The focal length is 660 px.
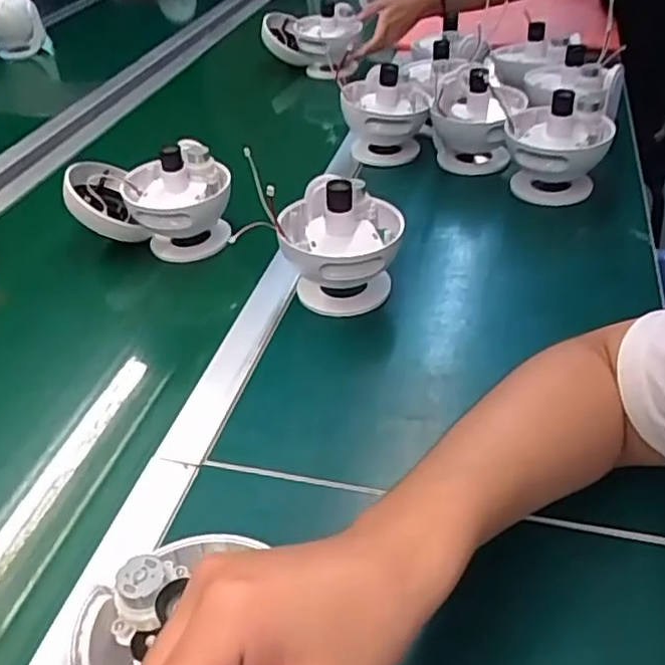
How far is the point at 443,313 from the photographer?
0.626 metres

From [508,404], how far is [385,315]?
0.252 metres

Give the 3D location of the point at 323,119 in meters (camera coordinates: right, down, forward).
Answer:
(-0.015, -0.364, 1.137)

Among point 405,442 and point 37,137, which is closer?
point 405,442

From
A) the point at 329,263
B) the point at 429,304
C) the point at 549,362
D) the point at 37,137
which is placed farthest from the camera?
the point at 37,137

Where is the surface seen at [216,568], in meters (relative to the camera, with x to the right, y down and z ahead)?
(-0.046, 0.093, 0.256)

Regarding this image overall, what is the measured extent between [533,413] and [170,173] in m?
0.488

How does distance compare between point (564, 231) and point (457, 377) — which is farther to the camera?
point (564, 231)

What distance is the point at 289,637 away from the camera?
0.242 m

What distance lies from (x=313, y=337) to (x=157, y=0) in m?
1.528

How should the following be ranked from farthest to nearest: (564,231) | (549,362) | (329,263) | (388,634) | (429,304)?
(564,231)
(429,304)
(329,263)
(549,362)
(388,634)

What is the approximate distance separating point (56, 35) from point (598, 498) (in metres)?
2.528

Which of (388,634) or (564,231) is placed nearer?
(388,634)

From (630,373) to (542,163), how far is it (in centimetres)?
40.5

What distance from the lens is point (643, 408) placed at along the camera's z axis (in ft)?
1.290

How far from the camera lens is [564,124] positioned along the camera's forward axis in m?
0.749

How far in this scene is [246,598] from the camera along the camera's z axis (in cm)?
24.3

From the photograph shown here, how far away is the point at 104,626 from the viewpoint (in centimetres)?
32.4

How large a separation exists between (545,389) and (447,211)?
42.4cm

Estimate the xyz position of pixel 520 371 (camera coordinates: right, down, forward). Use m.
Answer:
(0.121, 0.025, 0.425)

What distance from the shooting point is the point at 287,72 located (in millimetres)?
1173

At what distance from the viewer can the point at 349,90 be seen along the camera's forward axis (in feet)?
2.856

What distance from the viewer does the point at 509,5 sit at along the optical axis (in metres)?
1.120
